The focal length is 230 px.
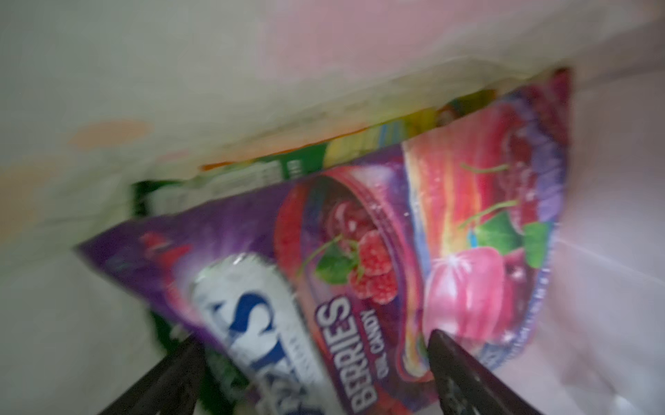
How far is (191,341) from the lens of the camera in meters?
0.09

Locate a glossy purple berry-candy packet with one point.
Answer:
[359,233]

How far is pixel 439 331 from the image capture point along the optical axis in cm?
8.8

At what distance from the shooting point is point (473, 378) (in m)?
0.07

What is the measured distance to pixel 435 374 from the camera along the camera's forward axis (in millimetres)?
87

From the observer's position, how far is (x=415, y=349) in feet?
0.32

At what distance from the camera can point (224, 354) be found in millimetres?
86

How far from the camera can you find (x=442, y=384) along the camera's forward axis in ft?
0.27

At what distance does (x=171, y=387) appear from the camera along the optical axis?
0.07 m

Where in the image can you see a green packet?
[287,168]
